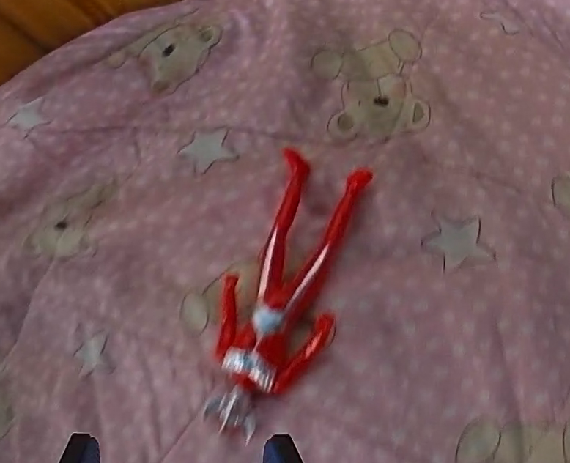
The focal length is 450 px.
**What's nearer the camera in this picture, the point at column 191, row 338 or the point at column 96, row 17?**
The nearer one is the point at column 191, row 338.

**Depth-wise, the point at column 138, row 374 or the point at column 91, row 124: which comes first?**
Closer: the point at column 138, row 374

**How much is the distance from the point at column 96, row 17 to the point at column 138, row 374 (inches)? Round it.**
They're about 9 in apart.

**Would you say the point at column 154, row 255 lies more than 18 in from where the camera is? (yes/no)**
No

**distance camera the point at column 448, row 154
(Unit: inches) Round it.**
It's about 7 in away.

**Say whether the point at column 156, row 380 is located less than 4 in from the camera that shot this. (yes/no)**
No

